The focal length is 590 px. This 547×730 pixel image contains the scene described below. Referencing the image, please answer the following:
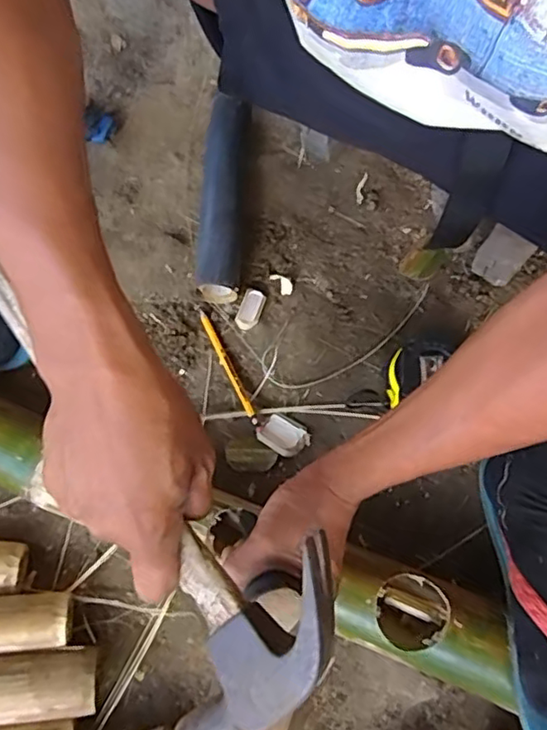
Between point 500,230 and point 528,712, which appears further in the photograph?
point 500,230

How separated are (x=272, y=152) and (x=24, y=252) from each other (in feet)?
1.552

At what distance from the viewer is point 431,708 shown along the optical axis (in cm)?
52.7

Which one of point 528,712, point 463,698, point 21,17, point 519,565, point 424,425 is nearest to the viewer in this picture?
point 21,17

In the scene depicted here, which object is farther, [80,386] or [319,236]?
[319,236]

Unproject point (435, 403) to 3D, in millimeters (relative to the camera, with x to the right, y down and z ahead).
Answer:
(99, 23, 361)

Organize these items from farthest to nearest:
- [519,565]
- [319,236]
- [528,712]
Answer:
1. [319,236]
2. [519,565]
3. [528,712]

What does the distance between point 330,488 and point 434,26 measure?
0.927 feet

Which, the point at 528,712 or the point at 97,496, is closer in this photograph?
the point at 97,496

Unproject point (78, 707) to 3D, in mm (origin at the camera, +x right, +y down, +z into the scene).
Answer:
(-164, 288, 503)

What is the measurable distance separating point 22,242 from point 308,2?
0.631 feet

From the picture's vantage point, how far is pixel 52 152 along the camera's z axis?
11.31 inches

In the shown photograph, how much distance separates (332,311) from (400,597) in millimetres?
288

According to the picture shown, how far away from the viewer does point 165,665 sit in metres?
0.551

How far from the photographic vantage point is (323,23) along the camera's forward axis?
1.066ft

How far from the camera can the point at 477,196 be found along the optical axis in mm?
488

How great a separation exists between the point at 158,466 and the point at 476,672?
1.066 feet

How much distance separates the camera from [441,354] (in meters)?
0.565

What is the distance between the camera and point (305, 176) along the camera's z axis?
26.82 inches

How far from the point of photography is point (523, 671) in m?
0.430

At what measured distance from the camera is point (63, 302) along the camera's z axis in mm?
284

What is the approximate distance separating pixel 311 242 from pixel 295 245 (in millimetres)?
18

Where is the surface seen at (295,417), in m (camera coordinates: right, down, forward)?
(0.022, 0.053, 0.595)
